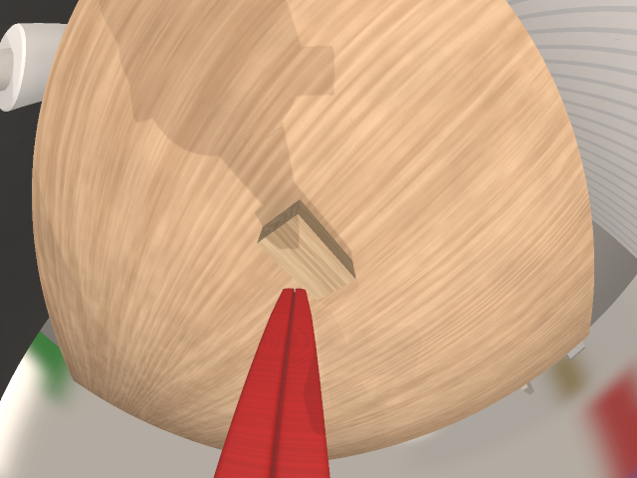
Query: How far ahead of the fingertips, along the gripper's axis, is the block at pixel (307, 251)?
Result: Approximately 3.1 cm.
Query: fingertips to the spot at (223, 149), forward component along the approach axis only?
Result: The spot at (223, 149) is 5.3 cm ahead.
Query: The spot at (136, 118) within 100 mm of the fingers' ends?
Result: No.
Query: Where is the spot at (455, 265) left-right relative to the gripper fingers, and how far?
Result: Best guess: 13.2 cm right.
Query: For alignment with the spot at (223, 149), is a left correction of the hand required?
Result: Yes.
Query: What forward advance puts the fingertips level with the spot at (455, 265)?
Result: Estimated 5.7 cm.
